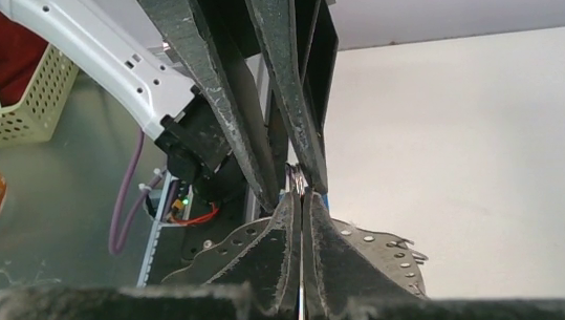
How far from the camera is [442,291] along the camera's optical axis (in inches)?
17.66

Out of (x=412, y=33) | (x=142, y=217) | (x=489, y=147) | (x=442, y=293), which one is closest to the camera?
(x=442, y=293)

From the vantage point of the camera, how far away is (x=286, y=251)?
95 mm

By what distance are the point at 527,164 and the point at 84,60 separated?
0.493m

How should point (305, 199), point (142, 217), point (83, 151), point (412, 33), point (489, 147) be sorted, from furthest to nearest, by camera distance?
point (412, 33), point (83, 151), point (142, 217), point (489, 147), point (305, 199)

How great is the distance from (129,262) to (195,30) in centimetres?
45.6

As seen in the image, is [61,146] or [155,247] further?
[61,146]

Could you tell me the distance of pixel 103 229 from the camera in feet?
1.904

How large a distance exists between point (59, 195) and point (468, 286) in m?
0.529

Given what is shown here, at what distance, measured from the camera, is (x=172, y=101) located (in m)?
0.459

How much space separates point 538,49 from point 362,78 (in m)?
0.253

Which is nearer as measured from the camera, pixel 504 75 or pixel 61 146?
pixel 504 75

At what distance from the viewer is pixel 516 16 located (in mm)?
696

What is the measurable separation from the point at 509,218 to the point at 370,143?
0.618 ft

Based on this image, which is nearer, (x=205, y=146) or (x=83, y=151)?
(x=205, y=146)

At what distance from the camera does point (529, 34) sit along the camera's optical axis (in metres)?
0.640

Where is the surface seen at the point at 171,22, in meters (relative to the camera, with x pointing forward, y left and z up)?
(0.142, 0.035, 0.043)

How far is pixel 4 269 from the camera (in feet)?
1.880

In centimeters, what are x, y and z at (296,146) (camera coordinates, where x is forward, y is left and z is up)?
(14.7, -0.5, 0.4)

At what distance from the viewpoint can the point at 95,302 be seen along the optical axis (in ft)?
0.111

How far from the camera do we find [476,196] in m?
0.502

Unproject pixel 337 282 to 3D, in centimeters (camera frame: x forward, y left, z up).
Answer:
(7.8, -0.9, -2.1)

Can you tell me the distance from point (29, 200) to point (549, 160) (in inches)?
26.47
